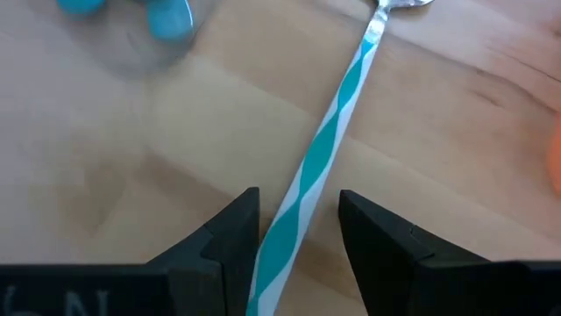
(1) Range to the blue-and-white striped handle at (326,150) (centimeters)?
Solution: 10.8cm
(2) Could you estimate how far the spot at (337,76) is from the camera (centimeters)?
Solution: 11.4cm
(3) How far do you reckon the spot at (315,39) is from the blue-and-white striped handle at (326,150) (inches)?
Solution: 1.8in
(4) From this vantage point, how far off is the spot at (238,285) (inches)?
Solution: 2.8in
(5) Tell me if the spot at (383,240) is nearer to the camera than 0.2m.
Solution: yes
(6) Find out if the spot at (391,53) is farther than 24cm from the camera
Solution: no
